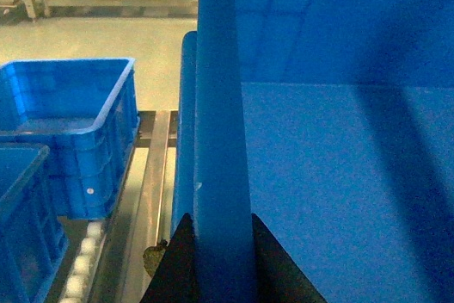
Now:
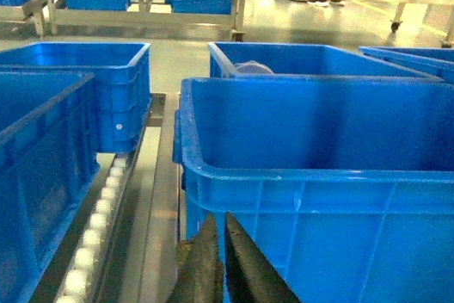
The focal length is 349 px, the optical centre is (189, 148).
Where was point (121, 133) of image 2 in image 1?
[93, 198]
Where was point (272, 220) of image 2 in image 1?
out of view
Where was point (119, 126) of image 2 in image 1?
[90, 191]
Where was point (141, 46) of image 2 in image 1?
[125, 62]
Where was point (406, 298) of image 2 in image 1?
out of view
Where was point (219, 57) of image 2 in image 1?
hidden
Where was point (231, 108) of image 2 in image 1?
hidden
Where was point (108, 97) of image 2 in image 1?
[74, 163]
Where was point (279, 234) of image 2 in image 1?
out of view
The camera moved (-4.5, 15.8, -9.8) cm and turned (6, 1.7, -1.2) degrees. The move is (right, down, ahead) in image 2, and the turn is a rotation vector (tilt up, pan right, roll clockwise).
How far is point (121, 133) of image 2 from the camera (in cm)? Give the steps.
Same point in image 1: (93, 198)
Lens distortion: small
Corrected for the turn = (93, 198) rotated by (-6, -1.7, 1.2) degrees = (78, 234)
Shift in y = 234 - 133 = 101 px
Pixels from centre = 234 - 148 = 86 px
Depth = (focal length * move down - pixels from centre * move ahead) / shift = (349 * 15.8 - 86 * (-9.8)) / 101 = (5514.2 - (-842.8)) / 101 = 6357 / 101 = 62.9 cm
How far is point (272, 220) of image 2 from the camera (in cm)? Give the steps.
Same point in image 1: out of view, so can't triangulate
Estimated depth ≈ 24.1 cm
